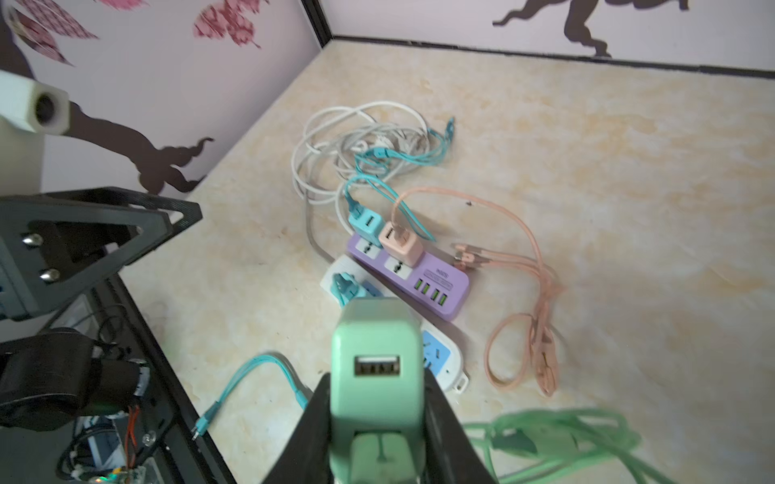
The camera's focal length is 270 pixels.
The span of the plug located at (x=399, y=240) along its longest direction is 5 cm.
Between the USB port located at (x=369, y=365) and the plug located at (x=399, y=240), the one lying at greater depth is the plug.
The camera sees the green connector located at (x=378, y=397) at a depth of 7 cm.
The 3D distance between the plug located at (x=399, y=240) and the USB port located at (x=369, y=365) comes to 20 cm.
